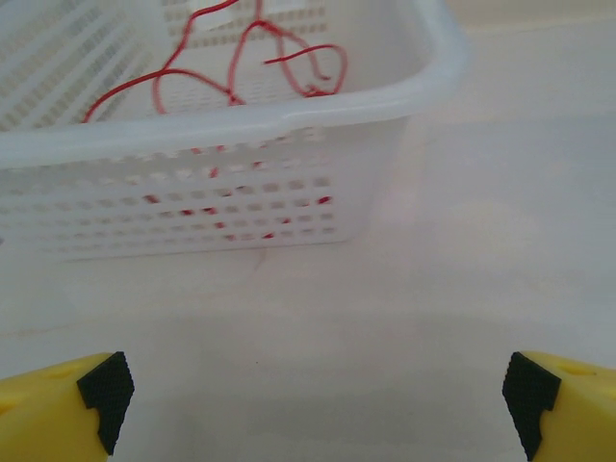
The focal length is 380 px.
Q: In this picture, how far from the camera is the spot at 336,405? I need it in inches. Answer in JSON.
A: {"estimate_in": 6.0}
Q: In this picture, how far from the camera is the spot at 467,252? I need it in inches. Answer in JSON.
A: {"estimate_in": 7.7}
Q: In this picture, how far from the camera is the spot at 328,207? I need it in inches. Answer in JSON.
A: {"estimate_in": 6.6}
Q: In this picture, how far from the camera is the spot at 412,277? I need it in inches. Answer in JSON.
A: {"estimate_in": 7.4}
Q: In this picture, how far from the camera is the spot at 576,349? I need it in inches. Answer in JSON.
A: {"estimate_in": 6.1}
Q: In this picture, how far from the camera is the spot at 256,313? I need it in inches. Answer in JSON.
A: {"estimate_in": 7.3}
